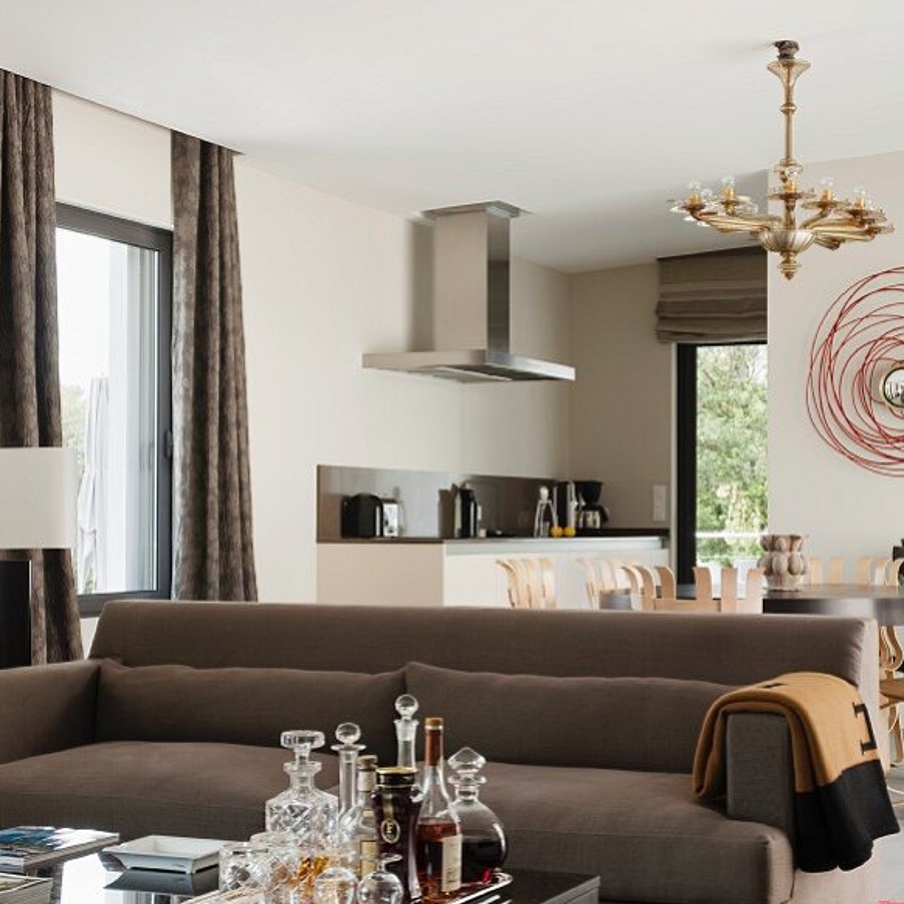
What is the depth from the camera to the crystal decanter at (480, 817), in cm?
265.2
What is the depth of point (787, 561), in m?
6.129
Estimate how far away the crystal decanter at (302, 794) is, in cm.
250.0
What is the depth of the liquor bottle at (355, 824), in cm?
247.7
